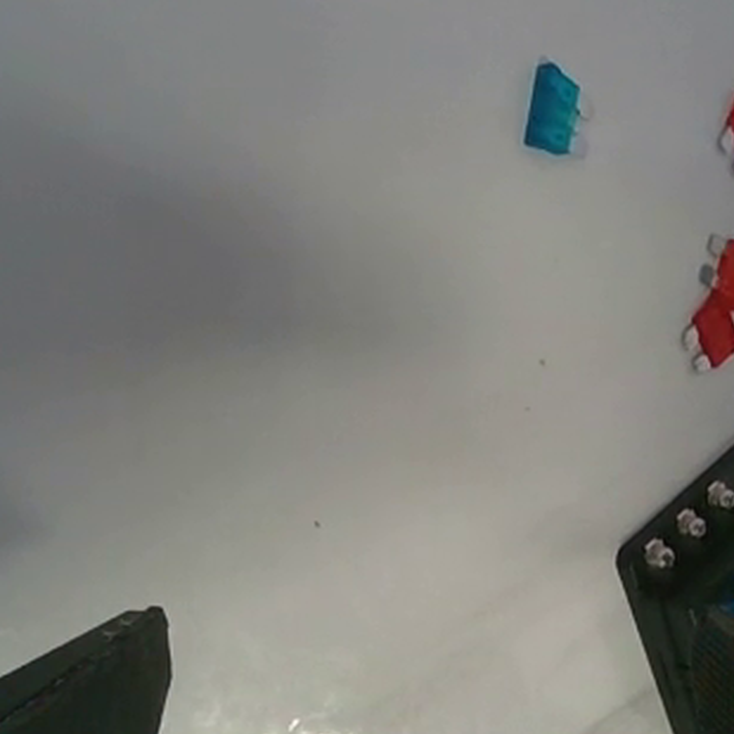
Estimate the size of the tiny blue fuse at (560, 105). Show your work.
Actual span ≈ 1.8 cm
Edge pixels: (552, 152), (566, 77)
Apparent span = √((566 - 552)² + (152 - 77)²) = 76 px
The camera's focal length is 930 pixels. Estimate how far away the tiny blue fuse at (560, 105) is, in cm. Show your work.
Distance = focal length · actual span / apparent span = 930 · 1.8 / 76 = 22.0 cm
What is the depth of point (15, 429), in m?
0.16
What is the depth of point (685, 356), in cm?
26.7
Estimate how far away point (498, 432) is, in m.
0.23
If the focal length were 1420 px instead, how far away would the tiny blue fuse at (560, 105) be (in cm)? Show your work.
Distance = focal length · actual span / apparent span = 1420 · 1.8 / 76 = 33.6 cm
